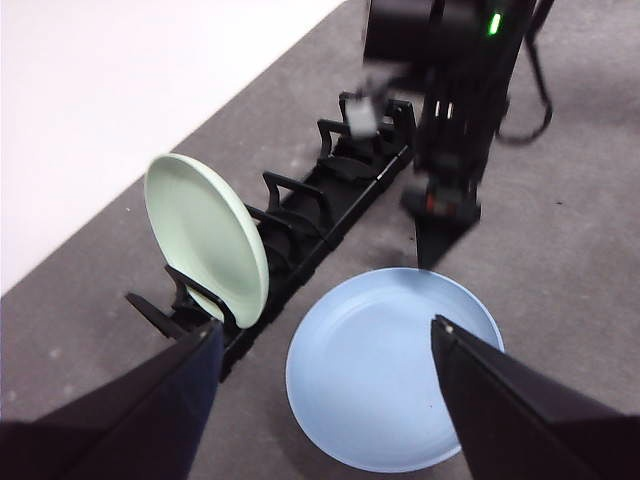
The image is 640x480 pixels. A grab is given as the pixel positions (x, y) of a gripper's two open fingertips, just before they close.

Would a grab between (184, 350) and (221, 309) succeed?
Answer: No

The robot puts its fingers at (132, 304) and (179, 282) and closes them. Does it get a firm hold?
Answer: No

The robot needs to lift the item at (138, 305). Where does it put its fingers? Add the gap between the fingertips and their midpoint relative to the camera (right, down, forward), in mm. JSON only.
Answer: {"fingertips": [[153, 340], [179, 314]], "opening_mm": 37, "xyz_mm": [-176, 95, 498]}

